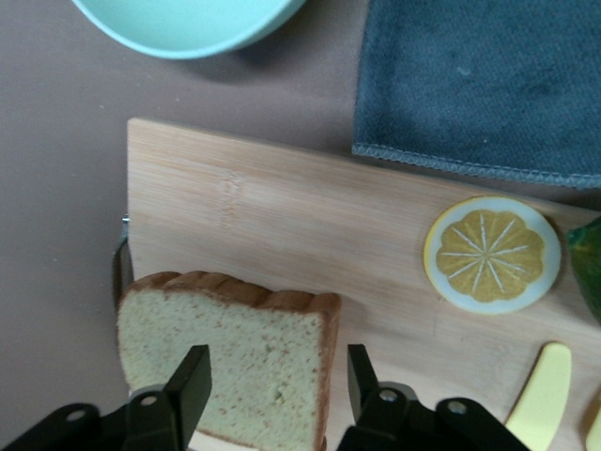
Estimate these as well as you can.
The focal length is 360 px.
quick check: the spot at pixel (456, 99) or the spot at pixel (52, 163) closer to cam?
The spot at pixel (456, 99).
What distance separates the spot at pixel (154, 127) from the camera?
About 0.206 m.
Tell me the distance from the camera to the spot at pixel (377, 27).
About 0.162 m.
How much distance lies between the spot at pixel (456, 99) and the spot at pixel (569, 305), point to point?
About 0.109 m.
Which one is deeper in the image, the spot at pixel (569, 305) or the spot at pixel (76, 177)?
The spot at pixel (76, 177).
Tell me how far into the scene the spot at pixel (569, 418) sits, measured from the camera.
About 0.183 m.
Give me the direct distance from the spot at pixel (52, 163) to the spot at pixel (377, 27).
About 0.229 m.
